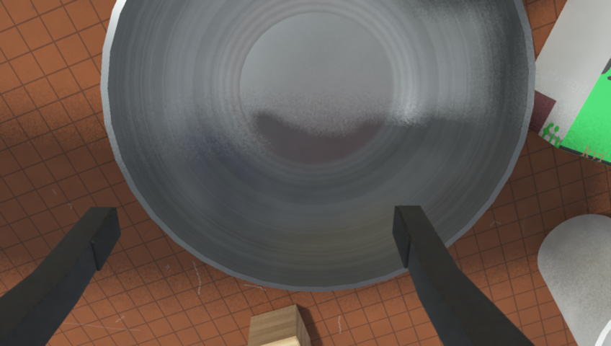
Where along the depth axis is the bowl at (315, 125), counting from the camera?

~10.3in.

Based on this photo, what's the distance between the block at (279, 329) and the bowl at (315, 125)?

~5.0in.

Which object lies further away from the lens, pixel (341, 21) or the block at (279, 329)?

The block at (279, 329).

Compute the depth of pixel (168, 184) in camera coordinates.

~9.5in.

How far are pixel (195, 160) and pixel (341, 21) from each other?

~4.0in.

